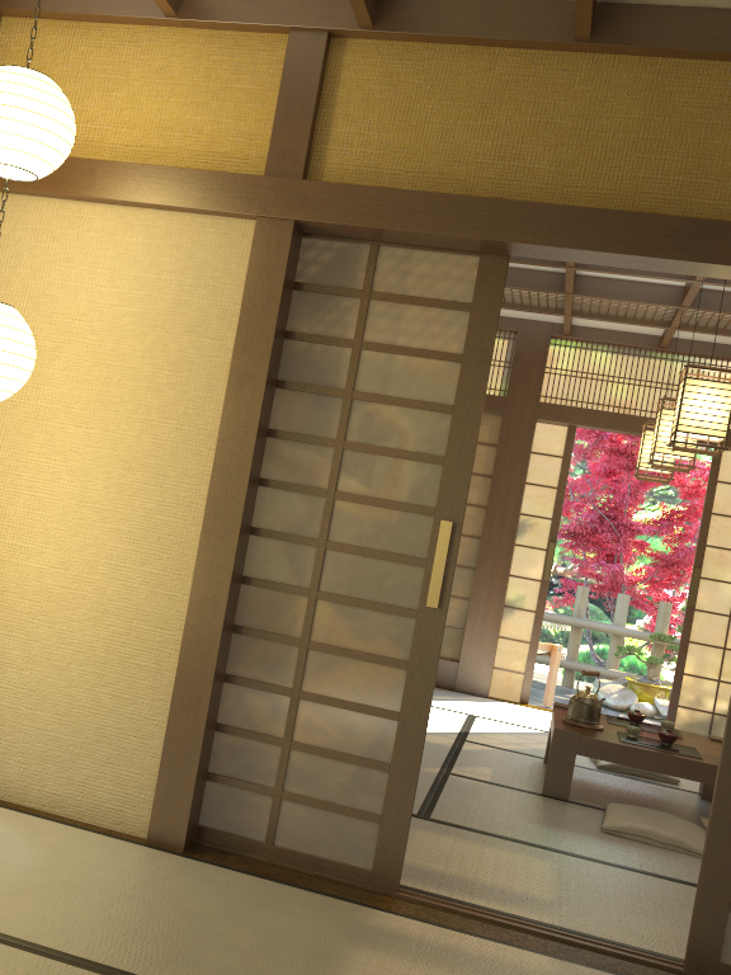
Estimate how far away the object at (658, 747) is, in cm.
583.6
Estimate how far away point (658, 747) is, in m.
5.722
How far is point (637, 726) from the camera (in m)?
6.389
